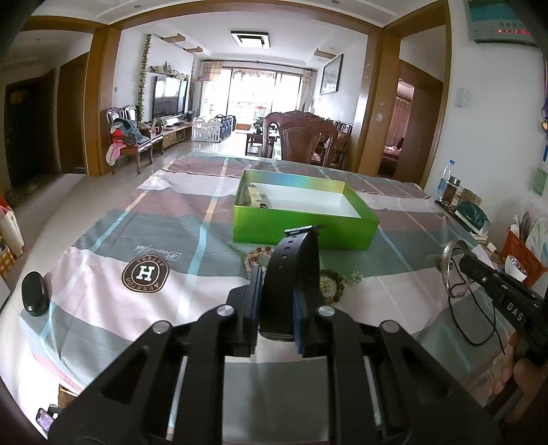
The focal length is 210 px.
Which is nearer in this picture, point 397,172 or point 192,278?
point 192,278

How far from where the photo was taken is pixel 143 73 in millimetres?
2594

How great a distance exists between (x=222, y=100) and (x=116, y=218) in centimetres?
604.2

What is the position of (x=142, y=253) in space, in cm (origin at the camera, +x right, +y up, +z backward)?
(-22.4, -6.1, -30.3)

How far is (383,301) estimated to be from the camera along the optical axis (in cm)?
29.1

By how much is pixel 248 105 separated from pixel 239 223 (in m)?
5.99

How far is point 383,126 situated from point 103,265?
8.770ft

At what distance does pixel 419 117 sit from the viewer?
8.351ft

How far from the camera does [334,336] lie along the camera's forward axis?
0.06 meters

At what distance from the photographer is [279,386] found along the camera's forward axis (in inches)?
6.63

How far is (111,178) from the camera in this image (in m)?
2.29

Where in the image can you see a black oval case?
(34, 293)

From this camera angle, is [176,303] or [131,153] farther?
[131,153]

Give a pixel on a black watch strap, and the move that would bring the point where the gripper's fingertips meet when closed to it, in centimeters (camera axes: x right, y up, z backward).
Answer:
(295,270), offset (1.1, 0.6, 2.0)

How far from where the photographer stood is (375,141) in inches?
86.21

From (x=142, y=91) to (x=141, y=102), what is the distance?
231 mm

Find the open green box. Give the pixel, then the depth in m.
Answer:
[265, 224], 0.359 m

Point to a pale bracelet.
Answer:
[253,195]

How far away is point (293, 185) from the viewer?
0.54 metres

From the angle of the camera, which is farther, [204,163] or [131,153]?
[131,153]

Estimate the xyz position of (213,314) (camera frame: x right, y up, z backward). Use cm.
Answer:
(-2.3, -3.7, -7.2)

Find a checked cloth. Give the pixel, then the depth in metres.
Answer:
(147, 236), 0.344 metres
